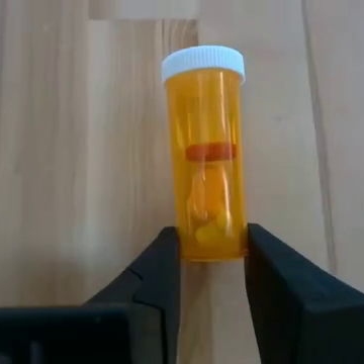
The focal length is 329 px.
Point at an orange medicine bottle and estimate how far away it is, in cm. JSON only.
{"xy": [209, 163], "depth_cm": 9.6}
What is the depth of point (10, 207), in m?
0.116
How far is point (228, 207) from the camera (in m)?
0.096
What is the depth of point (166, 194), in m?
0.119
